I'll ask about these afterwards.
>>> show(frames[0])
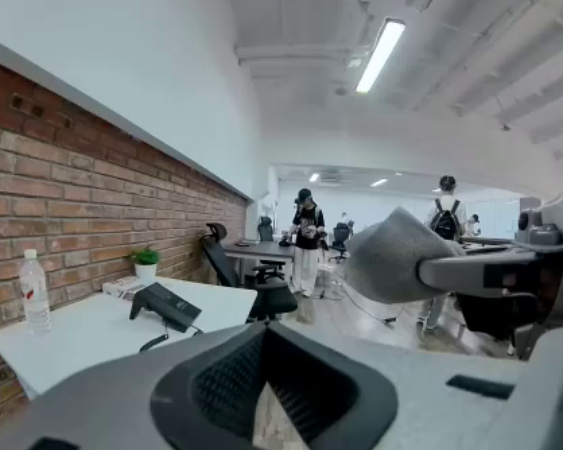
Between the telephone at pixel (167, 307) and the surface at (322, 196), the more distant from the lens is the surface at (322, 196).
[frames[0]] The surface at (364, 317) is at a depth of 2.4 m.
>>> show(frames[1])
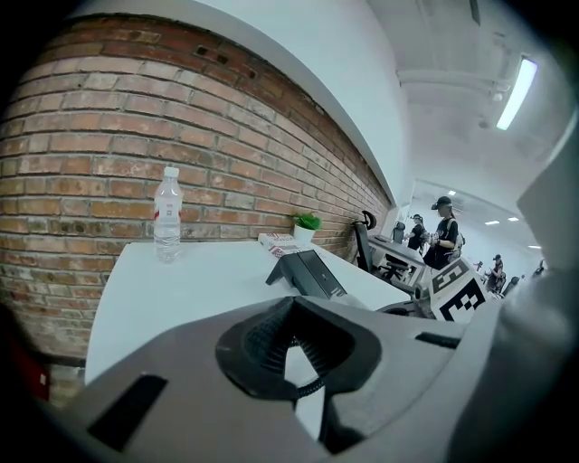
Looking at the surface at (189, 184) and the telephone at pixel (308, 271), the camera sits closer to the telephone at pixel (308, 271).
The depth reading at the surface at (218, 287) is 0.3 m.
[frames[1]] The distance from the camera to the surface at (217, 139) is 0.4 m.
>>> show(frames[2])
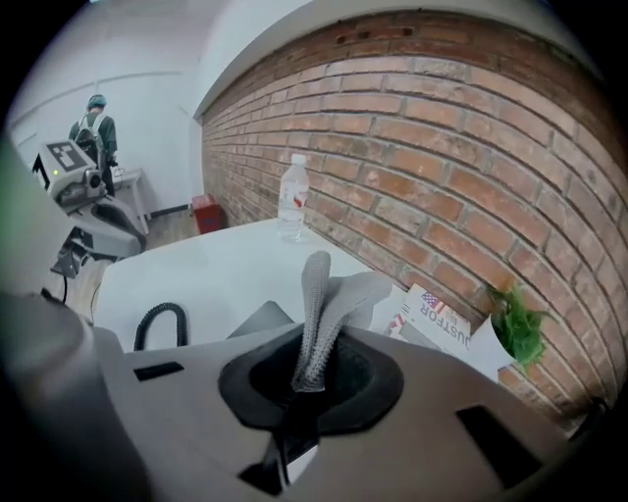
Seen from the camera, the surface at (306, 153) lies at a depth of 0.4 m.
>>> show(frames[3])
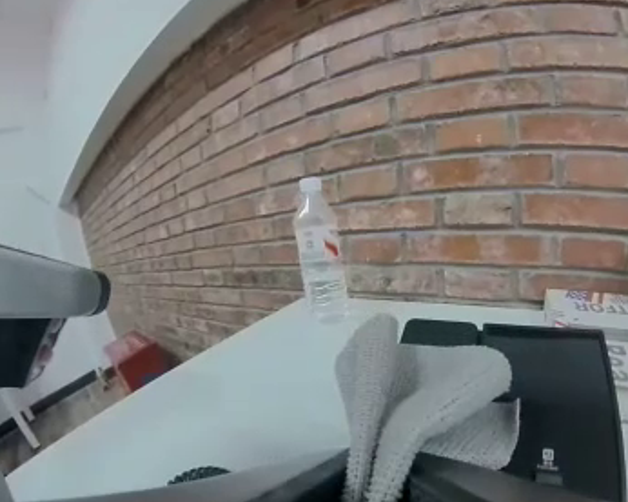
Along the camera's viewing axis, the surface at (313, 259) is 0.4 m out.
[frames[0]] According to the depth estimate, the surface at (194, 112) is 1.1 m from the camera.
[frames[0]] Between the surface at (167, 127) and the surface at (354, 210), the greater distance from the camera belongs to the surface at (354, 210).
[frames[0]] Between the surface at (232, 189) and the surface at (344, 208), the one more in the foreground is the surface at (232, 189).
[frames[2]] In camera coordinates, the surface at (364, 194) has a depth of 0.3 m.
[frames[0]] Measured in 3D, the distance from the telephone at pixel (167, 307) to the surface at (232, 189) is 1.9 m.
